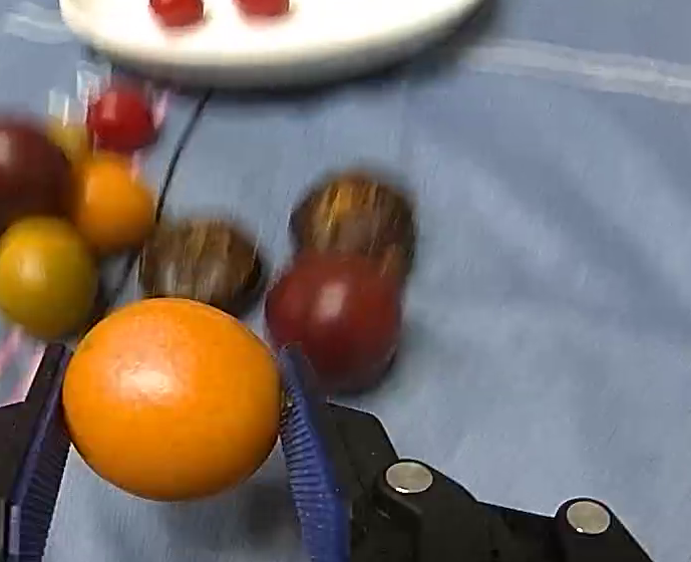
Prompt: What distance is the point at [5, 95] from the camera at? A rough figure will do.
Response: 29cm

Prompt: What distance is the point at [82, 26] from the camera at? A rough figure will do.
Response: 27cm

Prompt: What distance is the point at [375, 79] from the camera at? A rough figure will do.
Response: 28cm

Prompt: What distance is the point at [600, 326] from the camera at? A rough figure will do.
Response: 20cm

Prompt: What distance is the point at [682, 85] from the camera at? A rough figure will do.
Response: 27cm

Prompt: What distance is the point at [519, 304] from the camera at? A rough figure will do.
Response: 20cm

